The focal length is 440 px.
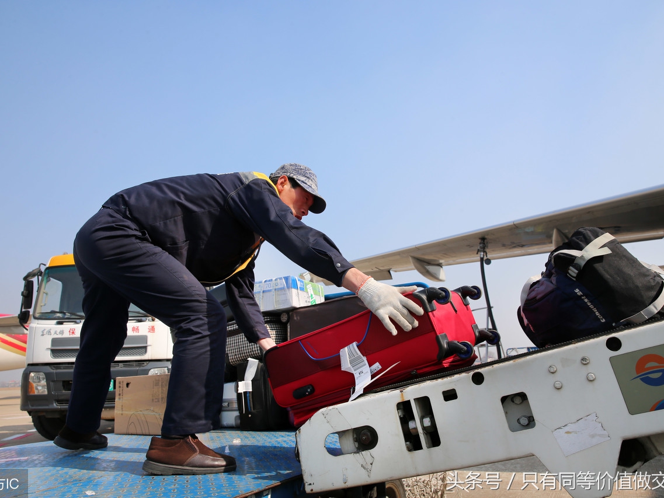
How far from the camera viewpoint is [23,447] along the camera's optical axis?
2614 mm

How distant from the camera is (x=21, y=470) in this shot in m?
1.91

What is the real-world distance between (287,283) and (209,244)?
7.46ft

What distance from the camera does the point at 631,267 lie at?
62.3 inches

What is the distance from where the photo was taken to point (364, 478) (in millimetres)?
1531

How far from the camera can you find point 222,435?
2835mm

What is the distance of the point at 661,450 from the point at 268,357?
1503mm

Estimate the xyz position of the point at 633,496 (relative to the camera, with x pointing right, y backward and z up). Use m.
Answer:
(2.09, -3.03, -1.71)

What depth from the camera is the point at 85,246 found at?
79.7 inches

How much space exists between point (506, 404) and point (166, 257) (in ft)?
5.08

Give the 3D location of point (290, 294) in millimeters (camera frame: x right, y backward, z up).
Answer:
(-417, -4351, -457)

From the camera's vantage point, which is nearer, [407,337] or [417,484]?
[407,337]

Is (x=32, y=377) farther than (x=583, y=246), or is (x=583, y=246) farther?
(x=32, y=377)

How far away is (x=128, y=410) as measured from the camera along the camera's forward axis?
3.27 meters

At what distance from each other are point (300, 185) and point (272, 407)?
1580 mm

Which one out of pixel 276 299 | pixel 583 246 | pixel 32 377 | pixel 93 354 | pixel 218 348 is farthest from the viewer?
pixel 32 377

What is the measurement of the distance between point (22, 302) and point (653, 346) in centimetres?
680

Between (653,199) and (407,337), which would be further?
(653,199)

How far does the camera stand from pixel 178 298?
197 cm

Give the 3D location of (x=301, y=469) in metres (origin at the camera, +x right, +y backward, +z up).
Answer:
(-0.13, -1.86, -0.94)

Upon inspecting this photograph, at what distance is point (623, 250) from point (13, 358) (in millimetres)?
26391

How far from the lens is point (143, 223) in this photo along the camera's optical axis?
6.82 ft

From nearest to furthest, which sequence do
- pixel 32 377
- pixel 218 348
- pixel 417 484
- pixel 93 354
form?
pixel 218 348
pixel 93 354
pixel 417 484
pixel 32 377
